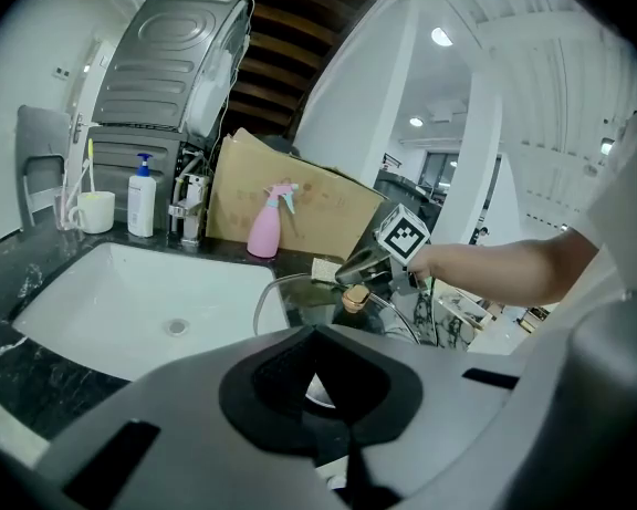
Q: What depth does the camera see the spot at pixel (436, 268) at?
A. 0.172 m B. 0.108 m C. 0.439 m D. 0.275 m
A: D
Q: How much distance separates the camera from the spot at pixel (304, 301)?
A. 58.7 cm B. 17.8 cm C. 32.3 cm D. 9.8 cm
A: C
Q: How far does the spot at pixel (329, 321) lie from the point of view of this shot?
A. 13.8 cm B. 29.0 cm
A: B
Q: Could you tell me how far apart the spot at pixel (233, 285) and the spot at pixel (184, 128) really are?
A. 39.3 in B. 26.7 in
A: B
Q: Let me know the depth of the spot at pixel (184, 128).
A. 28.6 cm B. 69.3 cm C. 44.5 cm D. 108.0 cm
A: C
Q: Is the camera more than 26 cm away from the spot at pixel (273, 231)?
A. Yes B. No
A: A
